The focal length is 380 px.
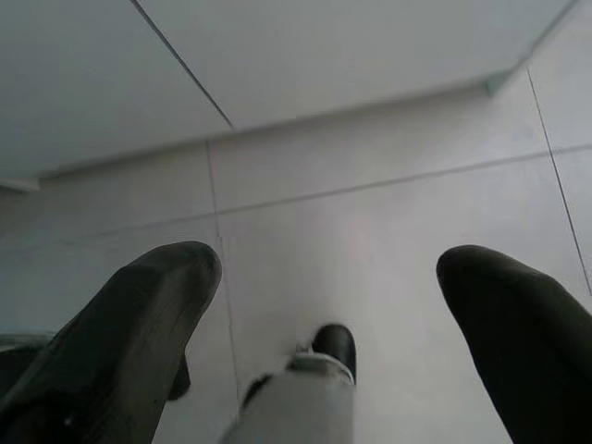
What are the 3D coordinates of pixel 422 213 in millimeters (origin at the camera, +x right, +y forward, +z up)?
(212, 628, 8)

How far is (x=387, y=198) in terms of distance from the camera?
0.64m

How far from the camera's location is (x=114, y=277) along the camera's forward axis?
0.08 meters

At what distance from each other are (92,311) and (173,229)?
0.64 metres

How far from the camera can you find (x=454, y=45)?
16.72 inches

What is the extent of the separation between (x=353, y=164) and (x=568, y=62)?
0.40 m

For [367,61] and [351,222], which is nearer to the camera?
[367,61]

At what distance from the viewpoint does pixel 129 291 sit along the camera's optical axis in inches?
2.70

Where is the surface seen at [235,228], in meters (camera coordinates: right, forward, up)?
(-0.107, 0.662, -0.018)

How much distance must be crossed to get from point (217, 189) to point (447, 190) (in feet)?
1.31

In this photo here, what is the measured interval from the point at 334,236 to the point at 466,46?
1.104ft

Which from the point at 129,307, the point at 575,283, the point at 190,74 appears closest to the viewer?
the point at 129,307

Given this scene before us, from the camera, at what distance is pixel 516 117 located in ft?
2.07

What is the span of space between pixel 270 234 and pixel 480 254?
0.56 m

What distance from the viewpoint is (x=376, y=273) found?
0.62 meters

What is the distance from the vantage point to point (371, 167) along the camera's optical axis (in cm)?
64.7

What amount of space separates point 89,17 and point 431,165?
1.721ft

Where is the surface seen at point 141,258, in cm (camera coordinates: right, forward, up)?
(-3.5, 8.6, -0.9)

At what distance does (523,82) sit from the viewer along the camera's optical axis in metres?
0.63

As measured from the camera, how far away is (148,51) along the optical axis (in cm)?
36.5

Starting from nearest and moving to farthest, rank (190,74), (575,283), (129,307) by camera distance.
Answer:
(129,307)
(190,74)
(575,283)

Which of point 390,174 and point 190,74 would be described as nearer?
point 190,74

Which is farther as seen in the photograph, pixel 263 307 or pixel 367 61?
pixel 263 307
